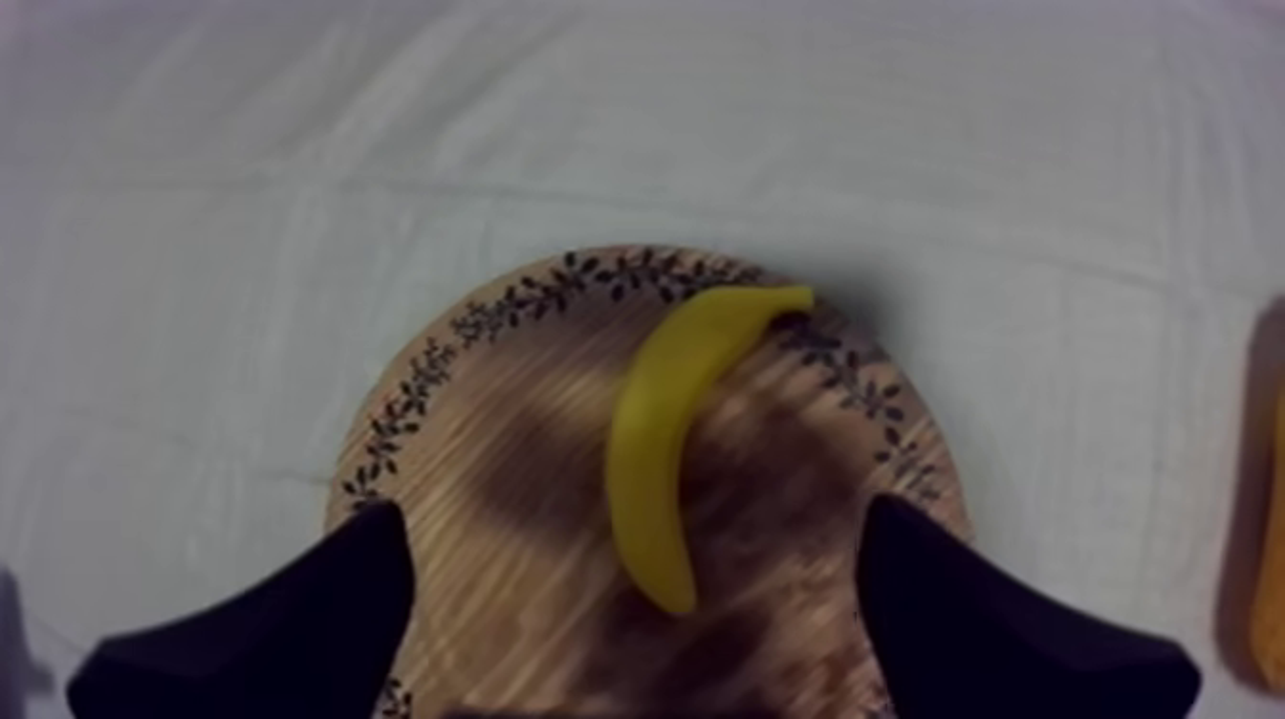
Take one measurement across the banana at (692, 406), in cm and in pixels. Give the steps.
Real span ≈ 12.8 cm
Opposite edges: (629, 570), (740, 285)
Span in pixels = √((740 − 629)² + (570 − 285)²) = 306 px
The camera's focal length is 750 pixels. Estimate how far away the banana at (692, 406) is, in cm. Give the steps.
Distance from the camera = focal length × real span ÷ span in pixels = 750 × 12.8 ÷ 306 = 31.4 cm
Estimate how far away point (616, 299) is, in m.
0.337
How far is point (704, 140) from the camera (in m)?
0.352
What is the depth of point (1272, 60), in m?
0.321
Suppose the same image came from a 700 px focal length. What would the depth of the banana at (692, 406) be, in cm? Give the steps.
Distance from the camera = focal length × real span ÷ span in pixels = 700 × 12.8 ÷ 306 = 29.3 cm
